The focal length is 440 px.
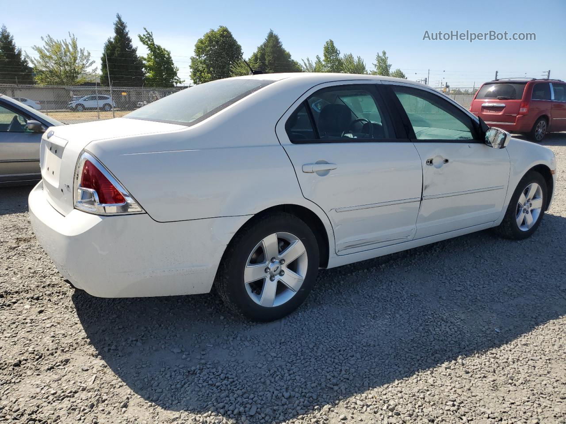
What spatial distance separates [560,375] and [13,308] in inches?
136

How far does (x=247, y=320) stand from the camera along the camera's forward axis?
9.37 ft

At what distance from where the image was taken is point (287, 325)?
2883mm

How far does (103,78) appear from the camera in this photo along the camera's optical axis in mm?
53906

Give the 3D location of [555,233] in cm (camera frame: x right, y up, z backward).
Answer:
(299, -24, -480)

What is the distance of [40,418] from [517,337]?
273cm

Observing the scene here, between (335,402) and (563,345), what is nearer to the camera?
(335,402)

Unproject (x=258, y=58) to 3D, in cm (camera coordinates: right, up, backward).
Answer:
(-425, 2624, -7450)

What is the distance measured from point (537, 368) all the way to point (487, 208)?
1.87 meters

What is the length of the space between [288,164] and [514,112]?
1198 cm

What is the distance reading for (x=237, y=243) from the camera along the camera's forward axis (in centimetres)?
260

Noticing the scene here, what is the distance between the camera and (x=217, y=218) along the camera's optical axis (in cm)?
249

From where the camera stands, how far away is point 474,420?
6.80 feet

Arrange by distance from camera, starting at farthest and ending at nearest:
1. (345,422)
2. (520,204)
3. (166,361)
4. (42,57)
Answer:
(42,57) → (520,204) → (166,361) → (345,422)

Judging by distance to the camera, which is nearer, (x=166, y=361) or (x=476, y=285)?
(x=166, y=361)

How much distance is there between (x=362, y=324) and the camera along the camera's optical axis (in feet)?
9.59

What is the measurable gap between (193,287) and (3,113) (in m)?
4.97

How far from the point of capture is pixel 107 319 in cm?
291

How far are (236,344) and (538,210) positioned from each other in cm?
370

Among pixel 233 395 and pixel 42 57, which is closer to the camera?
pixel 233 395

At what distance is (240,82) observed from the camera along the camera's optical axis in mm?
3217

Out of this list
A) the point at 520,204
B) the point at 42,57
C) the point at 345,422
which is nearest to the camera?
the point at 345,422

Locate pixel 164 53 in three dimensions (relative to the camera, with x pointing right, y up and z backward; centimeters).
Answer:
(-1260, 1687, -4644)
